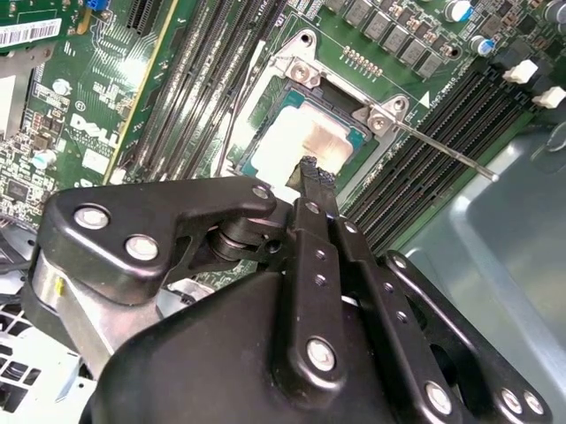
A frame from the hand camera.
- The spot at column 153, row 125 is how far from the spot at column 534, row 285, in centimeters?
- roughly 18.9 centimeters
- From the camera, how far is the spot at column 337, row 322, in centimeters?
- roughly 7.1 centimeters
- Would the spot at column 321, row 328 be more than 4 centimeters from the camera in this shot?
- yep
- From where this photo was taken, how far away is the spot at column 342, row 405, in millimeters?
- roughly 63 millimeters
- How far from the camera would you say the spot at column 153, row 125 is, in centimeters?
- roughly 18.0 centimeters
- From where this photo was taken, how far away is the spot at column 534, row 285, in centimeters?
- roughly 14.2 centimeters
